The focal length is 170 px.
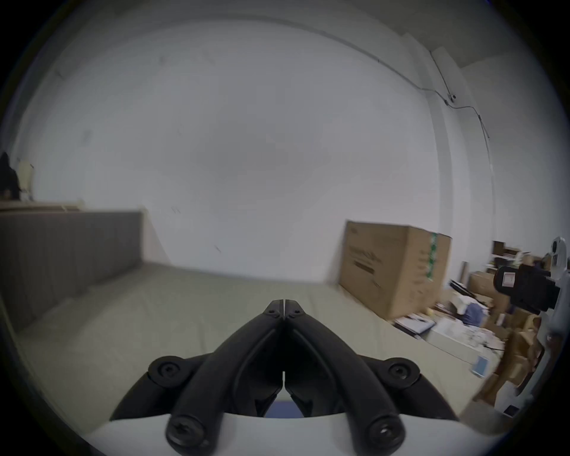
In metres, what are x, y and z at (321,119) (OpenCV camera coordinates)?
(0.298, -0.895, 1.176)

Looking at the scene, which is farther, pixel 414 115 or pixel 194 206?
pixel 414 115

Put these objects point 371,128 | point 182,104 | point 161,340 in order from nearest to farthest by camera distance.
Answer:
point 161,340 < point 182,104 < point 371,128

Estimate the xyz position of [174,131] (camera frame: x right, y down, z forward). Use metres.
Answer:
(-0.831, -0.727, 0.951)

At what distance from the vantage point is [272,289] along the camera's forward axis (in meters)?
1.000

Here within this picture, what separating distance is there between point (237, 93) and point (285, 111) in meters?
0.415

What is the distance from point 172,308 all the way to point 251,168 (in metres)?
0.961

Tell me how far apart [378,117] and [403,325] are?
5.819 feet

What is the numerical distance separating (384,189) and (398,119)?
943 mm

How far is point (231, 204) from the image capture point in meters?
1.099

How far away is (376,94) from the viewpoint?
1261mm

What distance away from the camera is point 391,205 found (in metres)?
1.372

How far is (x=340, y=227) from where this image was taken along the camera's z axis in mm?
1277

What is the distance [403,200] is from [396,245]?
0.965 metres

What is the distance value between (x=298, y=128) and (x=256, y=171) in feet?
1.582

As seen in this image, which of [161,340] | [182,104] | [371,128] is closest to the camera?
[161,340]

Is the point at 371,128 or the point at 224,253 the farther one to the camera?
the point at 371,128

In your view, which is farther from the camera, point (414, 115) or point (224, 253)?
point (414, 115)

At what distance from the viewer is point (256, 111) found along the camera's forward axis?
1067 millimetres

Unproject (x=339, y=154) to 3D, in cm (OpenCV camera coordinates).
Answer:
(43.6, -59.7, 122.9)

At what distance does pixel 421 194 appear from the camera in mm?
1469

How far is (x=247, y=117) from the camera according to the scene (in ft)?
3.475

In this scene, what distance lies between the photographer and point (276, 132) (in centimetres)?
111.6
